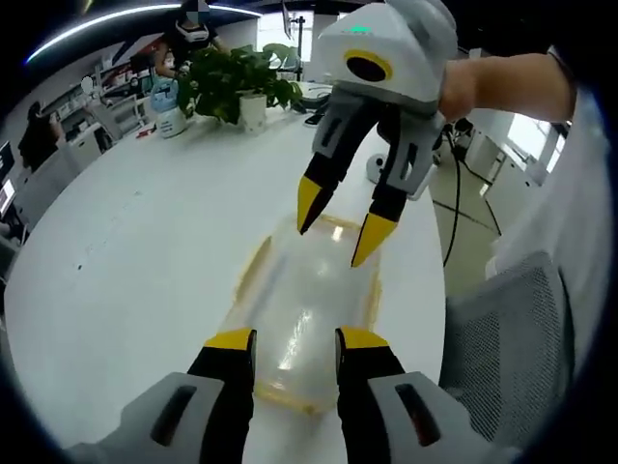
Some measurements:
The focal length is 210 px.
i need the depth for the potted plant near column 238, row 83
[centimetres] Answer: Around 39.9 cm.
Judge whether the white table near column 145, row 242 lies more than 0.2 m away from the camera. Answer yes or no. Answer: yes
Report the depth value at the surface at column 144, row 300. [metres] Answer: I'd say 0.198 m.
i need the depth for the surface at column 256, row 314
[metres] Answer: It's 0.212 m away.
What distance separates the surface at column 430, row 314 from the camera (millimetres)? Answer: Approximately 220 mm.
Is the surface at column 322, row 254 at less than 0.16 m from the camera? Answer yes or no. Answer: no
